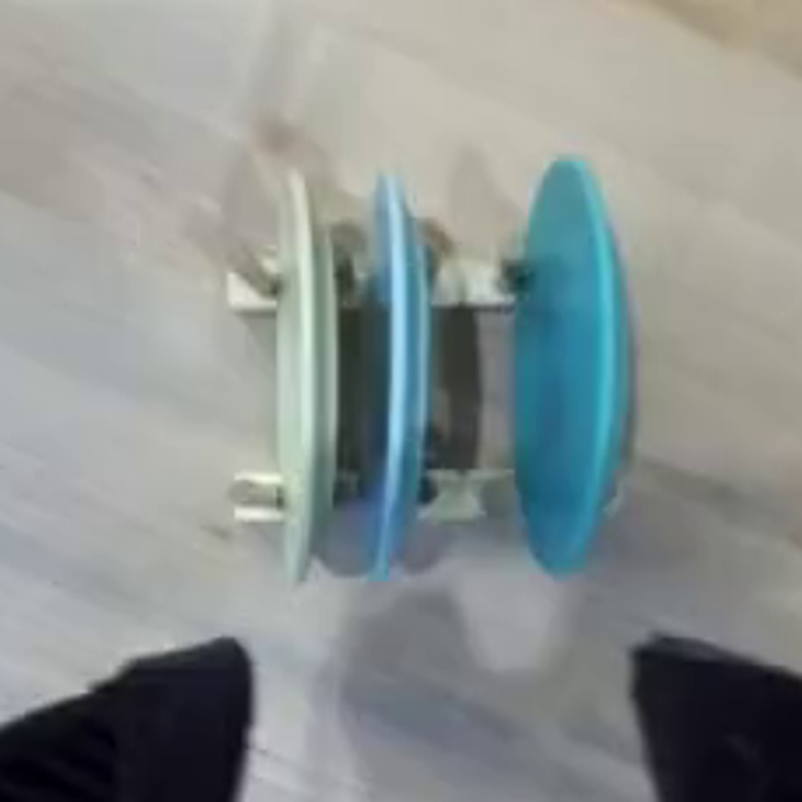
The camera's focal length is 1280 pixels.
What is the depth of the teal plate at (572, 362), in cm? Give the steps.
Physical span ≈ 10.6 cm
Edges: (572, 159), (572, 569)
Apparent span = 569 − 159 = 410 px
Distance from the camera = focal length × physical span / apparent span = 1280 × 10.6 / 410 = 33.1 cm
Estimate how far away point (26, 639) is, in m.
0.436
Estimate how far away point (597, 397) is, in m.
0.312
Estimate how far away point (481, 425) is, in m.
0.427
